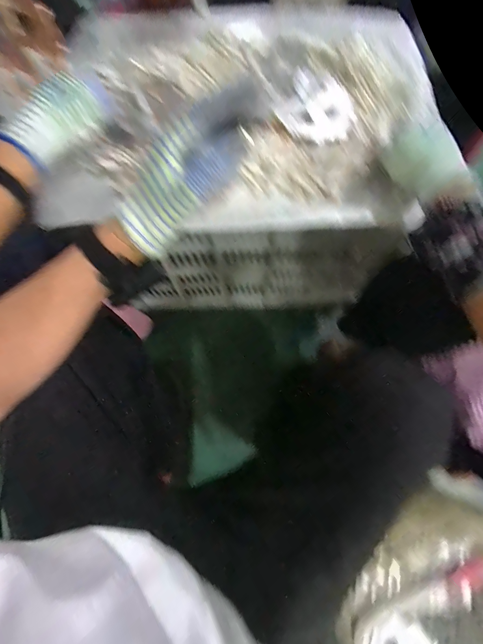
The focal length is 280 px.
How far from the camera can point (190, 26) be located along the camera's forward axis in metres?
0.543

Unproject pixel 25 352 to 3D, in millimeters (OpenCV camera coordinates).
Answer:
(-208, 29, 274)

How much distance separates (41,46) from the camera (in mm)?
423

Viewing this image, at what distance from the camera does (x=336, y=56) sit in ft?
1.527

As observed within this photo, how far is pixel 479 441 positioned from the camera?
1.219 feet

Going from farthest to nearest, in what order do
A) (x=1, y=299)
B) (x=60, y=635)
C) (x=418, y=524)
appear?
1. (x=418, y=524)
2. (x=1, y=299)
3. (x=60, y=635)

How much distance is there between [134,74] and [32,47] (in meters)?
0.141

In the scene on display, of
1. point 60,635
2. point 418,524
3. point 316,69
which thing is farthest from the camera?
point 418,524

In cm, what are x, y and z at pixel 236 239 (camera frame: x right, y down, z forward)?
(-0.9, -15.8, 54.2)

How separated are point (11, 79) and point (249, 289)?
23.67 inches

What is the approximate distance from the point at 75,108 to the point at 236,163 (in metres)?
0.224

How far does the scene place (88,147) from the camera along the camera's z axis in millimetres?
420

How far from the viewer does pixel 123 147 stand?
450 millimetres

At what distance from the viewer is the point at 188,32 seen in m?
0.551

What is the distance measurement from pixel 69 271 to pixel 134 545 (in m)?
0.263

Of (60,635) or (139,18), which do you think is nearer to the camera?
(60,635)

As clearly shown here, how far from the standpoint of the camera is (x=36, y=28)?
1.288 ft

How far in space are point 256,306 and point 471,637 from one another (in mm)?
829

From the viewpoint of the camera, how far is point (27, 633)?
0.147 meters

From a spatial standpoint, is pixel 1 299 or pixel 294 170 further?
pixel 294 170

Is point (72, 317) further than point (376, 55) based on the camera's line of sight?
No

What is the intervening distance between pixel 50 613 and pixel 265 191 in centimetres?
48.8

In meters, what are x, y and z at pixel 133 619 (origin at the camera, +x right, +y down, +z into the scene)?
(-0.068, 0.188, 0.179)
